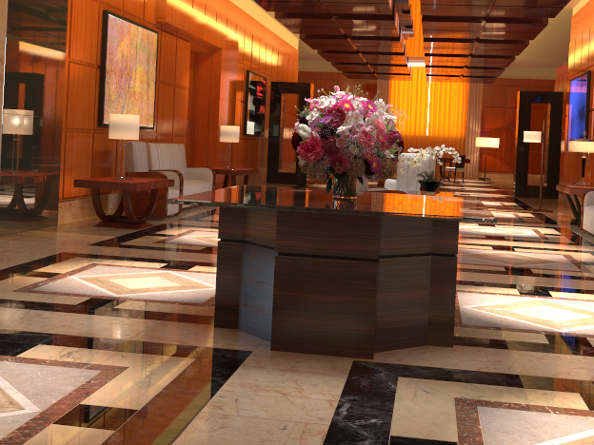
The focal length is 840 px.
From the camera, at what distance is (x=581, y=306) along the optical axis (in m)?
5.98

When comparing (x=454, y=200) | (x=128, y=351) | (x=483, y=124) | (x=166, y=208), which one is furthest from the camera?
(x=483, y=124)

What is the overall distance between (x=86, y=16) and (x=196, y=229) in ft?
9.40

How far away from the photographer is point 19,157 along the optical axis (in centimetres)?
841

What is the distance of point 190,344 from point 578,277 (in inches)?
167

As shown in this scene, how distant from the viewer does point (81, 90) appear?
987cm

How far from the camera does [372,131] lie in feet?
15.4

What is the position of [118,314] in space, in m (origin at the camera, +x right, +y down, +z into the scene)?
(-1.04, 0.53, 5.01)

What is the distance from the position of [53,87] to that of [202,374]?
601 centimetres

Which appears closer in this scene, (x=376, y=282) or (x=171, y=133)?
(x=376, y=282)

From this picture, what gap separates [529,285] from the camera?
6.79 metres

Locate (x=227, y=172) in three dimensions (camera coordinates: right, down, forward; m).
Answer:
(-1.14, -0.83, 13.95)

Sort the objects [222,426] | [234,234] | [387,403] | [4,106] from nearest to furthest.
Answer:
[222,426] < [387,403] < [234,234] < [4,106]

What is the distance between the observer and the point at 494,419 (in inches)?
134

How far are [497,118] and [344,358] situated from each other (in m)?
27.9

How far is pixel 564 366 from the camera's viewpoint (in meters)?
4.30

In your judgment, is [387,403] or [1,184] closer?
[387,403]

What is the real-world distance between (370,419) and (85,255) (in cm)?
448

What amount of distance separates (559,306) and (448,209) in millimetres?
1977

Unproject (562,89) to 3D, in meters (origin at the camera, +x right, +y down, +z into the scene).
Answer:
(7.26, -3.63, 22.88)

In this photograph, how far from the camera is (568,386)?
394cm

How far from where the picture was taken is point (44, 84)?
28.9 feet

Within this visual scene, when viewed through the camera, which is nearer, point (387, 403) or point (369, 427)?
point (369, 427)
